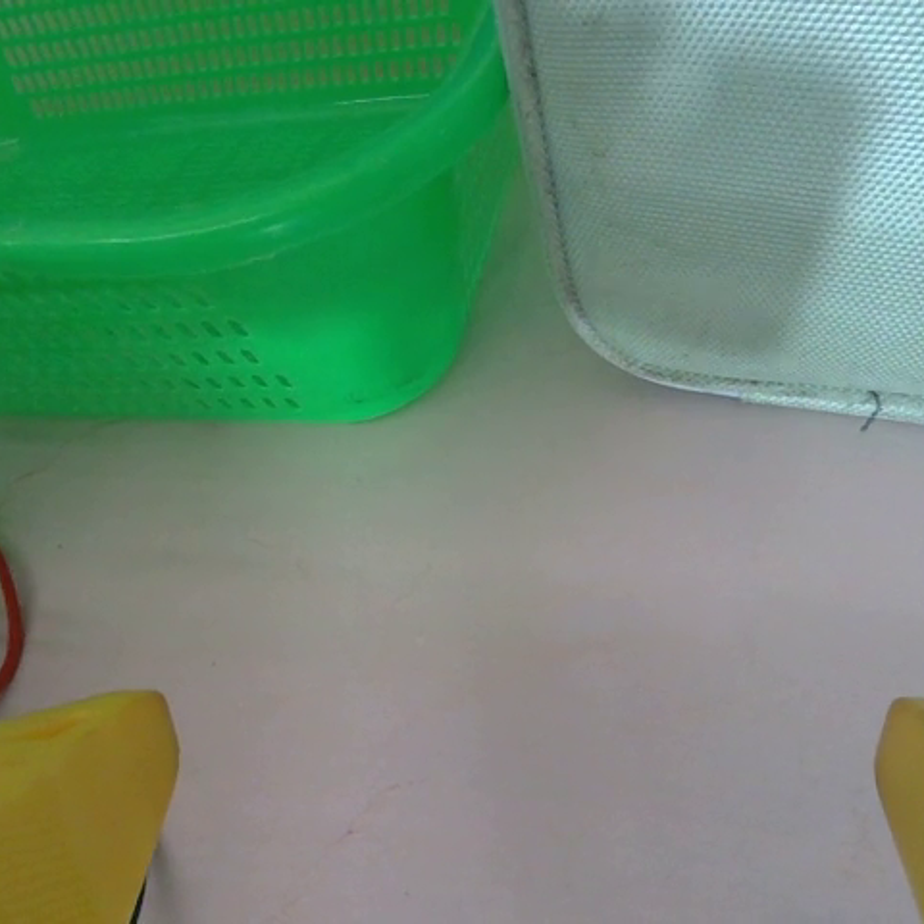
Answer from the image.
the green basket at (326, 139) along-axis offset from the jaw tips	30.5 centimeters.
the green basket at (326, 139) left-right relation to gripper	Left.
